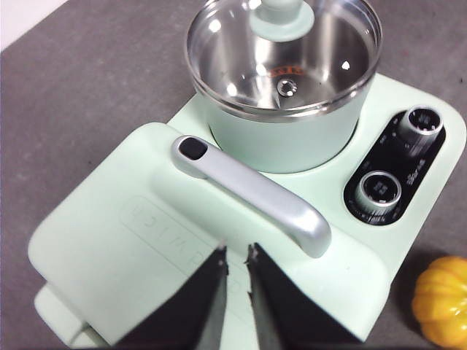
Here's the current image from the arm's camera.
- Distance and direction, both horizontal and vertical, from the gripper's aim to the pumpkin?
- Shift it 162 mm to the right and 118 mm down.
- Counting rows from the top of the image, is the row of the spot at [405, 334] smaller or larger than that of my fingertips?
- The row number is larger for the spot at [405, 334].
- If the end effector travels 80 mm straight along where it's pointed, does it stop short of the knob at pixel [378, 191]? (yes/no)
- Yes
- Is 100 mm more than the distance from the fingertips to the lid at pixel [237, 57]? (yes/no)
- No
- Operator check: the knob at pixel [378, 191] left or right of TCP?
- Right!
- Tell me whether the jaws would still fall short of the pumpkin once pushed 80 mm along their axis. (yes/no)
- Yes
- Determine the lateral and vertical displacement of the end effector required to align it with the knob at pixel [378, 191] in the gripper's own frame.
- The alignment correction needed for the knob at pixel [378, 191] in the end effector's frame is 114 mm to the right and 37 mm down.
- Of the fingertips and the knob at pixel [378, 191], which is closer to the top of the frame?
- The knob at pixel [378, 191] is closer to the top edge than the fingertips.
